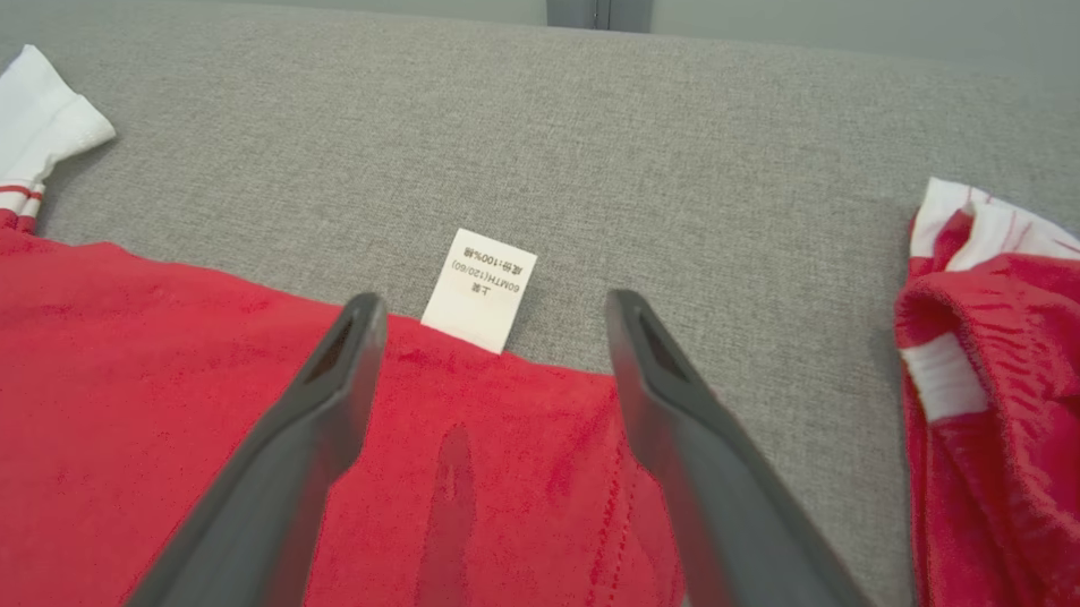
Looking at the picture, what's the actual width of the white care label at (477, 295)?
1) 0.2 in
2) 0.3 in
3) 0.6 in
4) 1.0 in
4)

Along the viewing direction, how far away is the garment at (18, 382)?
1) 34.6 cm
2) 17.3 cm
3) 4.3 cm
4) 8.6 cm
2)

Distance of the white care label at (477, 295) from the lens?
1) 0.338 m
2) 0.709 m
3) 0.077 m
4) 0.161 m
4)

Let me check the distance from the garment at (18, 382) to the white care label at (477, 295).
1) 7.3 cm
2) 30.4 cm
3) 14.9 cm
3)

